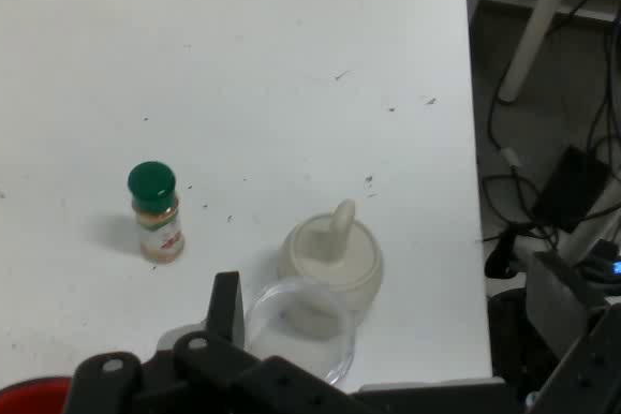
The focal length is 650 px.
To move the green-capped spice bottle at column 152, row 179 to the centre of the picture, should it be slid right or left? Right
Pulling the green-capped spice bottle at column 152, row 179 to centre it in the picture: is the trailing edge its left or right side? Left
